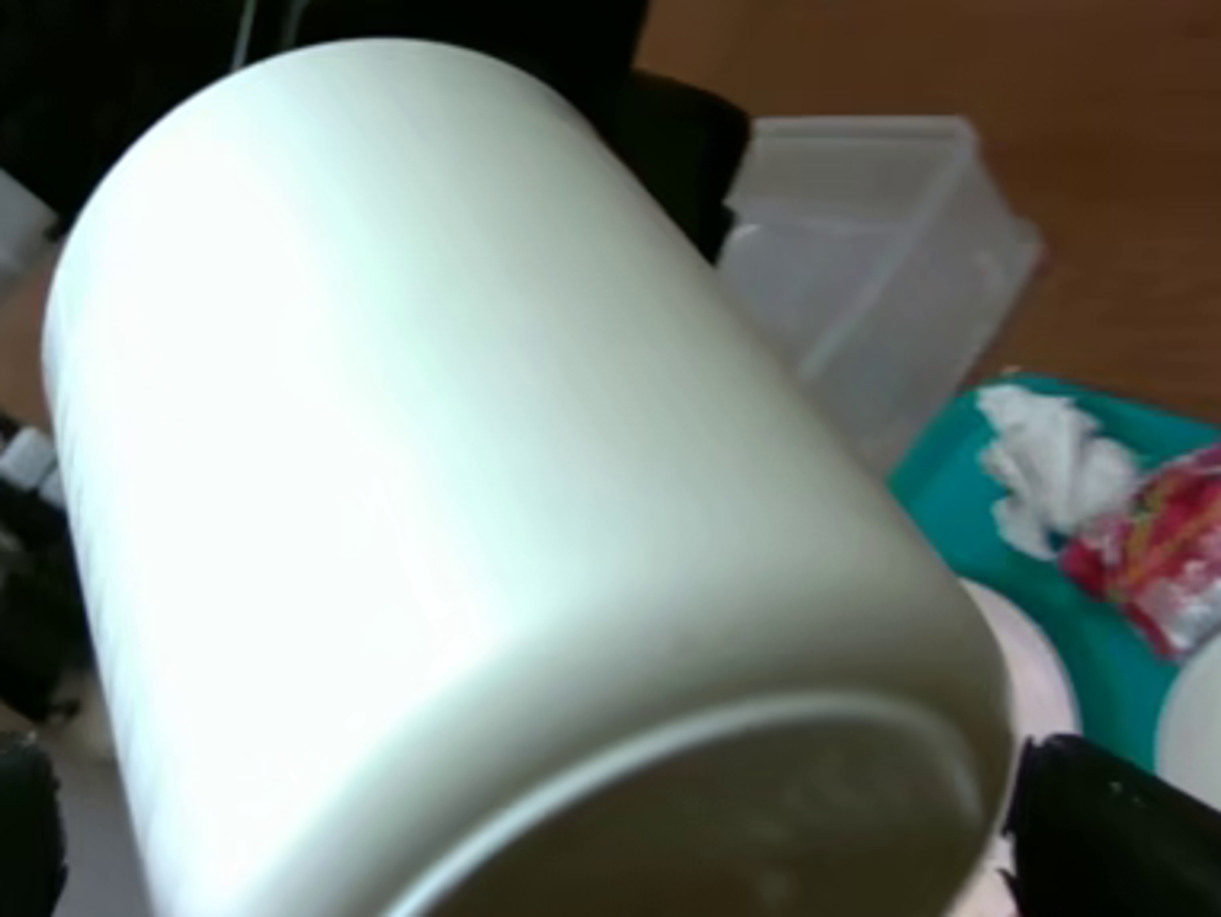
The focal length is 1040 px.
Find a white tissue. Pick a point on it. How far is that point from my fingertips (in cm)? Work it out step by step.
Where the fingertips would meet: pixel (533, 787), depth ≈ 9.5 cm
White tissue: pixel (1062, 469), depth ≈ 46.8 cm
Ahead = object depth - fingertip depth = 46.8 - 9.5 = 37.3 cm
Right of the fingertips ≈ 23.8 cm
Down from the fingertips ≈ -0.6 cm
Total distance = √(ahead² + right² + down²) = √(37.3² + 23.8² + (-0.6)²) = 44.3 cm
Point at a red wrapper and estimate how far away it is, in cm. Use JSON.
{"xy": [1190, 559], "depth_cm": 42.2}
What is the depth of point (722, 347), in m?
0.080
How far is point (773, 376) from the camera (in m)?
0.080
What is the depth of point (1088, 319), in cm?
55.5
